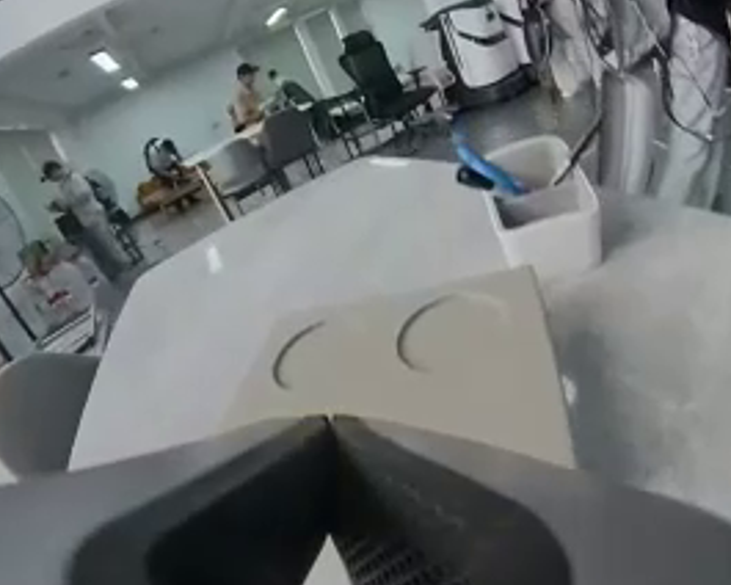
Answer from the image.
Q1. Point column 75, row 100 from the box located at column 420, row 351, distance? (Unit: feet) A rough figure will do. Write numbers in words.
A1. twenty-one feet

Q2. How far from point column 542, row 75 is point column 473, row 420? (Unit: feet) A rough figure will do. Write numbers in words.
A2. fourteen feet

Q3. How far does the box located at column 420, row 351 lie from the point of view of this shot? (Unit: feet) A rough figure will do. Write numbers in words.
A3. one foot

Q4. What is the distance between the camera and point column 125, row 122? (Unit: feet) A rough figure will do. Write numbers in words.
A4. sixteen feet

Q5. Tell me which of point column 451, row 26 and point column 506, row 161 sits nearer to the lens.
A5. point column 506, row 161

